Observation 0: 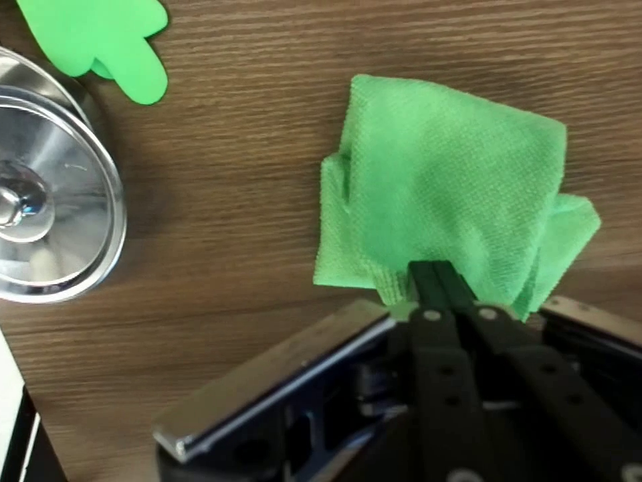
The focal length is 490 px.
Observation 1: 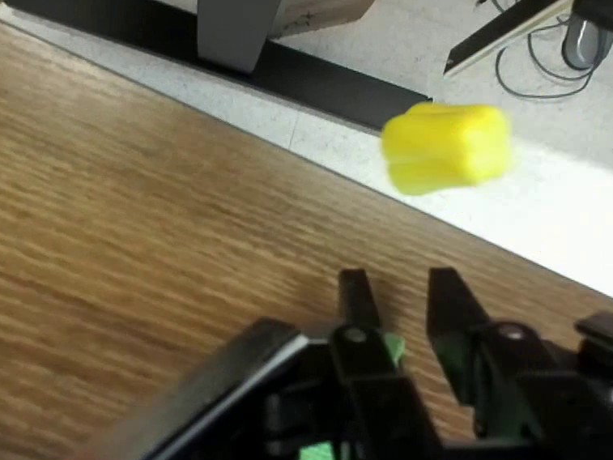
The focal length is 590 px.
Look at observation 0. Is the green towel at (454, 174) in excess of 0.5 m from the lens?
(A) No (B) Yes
A
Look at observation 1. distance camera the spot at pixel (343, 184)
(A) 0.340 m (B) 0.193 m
B
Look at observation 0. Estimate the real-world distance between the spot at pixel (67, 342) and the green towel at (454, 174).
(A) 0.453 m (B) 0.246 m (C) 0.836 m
B
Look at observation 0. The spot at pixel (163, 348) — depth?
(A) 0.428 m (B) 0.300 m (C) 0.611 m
B
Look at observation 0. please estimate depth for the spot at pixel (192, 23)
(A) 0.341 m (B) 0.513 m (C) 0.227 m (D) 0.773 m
C
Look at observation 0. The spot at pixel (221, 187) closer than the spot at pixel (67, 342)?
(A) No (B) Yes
B
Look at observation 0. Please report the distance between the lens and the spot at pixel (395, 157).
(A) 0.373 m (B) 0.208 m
B
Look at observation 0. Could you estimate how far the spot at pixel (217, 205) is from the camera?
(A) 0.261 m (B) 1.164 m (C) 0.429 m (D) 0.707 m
A
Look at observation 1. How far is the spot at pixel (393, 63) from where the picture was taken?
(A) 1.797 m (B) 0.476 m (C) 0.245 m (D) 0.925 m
D
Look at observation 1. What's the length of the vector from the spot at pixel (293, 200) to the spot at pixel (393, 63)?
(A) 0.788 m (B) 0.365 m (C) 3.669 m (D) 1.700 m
A
